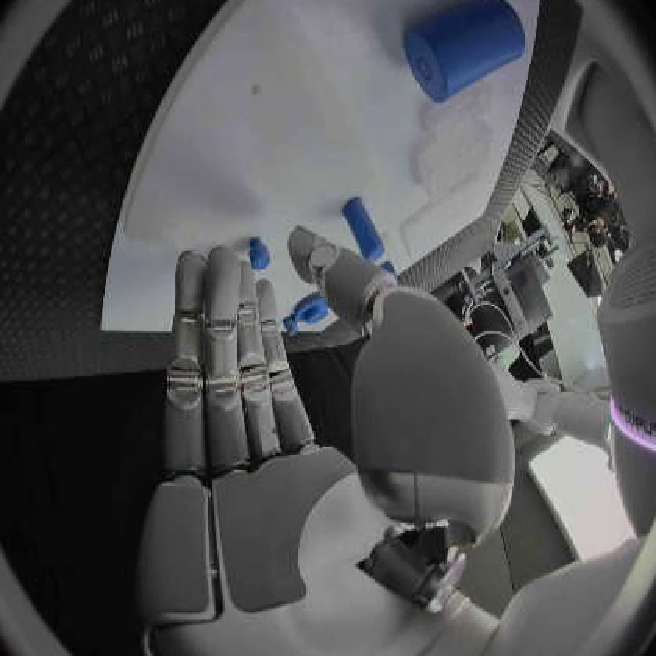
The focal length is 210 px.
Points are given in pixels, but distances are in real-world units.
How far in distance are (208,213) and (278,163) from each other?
1.92 inches

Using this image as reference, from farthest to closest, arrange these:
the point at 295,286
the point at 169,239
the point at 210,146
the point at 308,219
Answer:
the point at 295,286
the point at 308,219
the point at 169,239
the point at 210,146

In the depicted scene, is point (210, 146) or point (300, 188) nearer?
point (210, 146)

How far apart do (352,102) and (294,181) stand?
53 mm

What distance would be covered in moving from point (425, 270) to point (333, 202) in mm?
376

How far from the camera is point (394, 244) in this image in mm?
256

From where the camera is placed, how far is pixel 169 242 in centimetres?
10.6

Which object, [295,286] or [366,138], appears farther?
[295,286]

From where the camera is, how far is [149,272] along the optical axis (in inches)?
4.42

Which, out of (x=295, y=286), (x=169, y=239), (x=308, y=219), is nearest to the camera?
(x=169, y=239)

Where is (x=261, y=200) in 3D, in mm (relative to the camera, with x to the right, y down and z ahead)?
(-42, -66, 121)

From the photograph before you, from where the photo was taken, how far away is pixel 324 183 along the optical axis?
13.3 cm

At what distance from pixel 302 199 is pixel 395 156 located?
0.08 meters

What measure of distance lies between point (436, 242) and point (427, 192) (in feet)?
0.45

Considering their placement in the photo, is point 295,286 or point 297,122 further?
point 295,286

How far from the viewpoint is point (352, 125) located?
0.10 metres

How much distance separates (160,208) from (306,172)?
9.0cm

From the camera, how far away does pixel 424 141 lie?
0.422 feet

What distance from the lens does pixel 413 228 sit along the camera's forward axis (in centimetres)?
23.3

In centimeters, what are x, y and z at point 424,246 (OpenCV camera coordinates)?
(14.7, -10.0, 29.2)

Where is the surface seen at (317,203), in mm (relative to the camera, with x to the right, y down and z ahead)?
(-7, -75, 146)

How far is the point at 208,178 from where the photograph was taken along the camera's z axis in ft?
0.29

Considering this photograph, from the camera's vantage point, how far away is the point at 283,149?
0.10m
